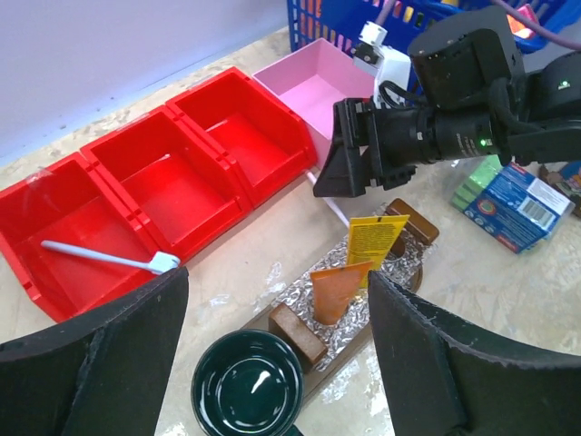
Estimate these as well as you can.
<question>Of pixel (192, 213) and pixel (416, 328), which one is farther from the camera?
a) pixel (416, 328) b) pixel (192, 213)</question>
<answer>b</answer>
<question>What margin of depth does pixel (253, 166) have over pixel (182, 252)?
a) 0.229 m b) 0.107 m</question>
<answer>b</answer>
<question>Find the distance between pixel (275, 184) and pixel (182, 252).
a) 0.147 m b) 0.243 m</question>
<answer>a</answer>
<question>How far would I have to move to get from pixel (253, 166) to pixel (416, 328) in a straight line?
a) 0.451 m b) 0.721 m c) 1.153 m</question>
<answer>a</answer>
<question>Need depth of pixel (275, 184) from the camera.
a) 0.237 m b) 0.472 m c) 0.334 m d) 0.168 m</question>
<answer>b</answer>
